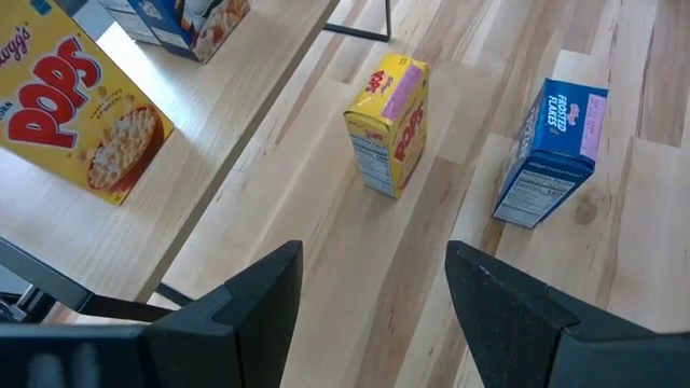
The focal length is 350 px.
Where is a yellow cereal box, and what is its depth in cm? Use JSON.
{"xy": [84, 127], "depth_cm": 20.2}
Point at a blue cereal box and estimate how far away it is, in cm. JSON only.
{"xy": [550, 166], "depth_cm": 24.0}
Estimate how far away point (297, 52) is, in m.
0.278
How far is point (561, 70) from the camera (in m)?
0.407
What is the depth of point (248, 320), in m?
0.062
